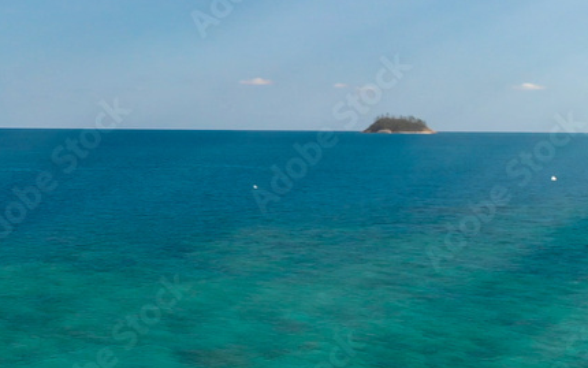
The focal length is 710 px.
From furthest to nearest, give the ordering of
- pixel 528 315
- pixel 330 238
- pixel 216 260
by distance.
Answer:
pixel 330 238 → pixel 216 260 → pixel 528 315

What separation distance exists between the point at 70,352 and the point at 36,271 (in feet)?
52.9

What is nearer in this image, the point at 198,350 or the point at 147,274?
the point at 198,350

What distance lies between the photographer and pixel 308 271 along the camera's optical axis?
46.8 m

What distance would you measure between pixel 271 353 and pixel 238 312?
6.37 metres

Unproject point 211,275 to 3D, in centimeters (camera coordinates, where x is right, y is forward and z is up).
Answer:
(-528, 4435, -572)

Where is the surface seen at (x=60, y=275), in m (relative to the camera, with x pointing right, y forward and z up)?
(-14.49, 42.76, -5.76)

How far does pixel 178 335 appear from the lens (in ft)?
105

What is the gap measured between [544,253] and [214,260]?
986 inches

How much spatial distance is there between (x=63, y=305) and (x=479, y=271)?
88.6 ft

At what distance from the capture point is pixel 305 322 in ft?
115

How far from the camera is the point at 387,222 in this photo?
232 ft

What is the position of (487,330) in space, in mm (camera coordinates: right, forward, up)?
(8733, 35542, -6785)

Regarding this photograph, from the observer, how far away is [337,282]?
43.9 meters

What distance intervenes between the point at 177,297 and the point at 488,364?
53.3 feet

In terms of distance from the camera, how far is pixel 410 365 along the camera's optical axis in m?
29.8

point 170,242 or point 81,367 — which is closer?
point 81,367

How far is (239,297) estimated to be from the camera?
3938 cm

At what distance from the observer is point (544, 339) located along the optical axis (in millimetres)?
34384

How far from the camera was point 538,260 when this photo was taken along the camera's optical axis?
5412cm

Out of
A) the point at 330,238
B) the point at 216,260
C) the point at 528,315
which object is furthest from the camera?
the point at 330,238

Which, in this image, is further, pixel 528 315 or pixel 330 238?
pixel 330 238

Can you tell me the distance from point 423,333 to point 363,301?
5.47 metres
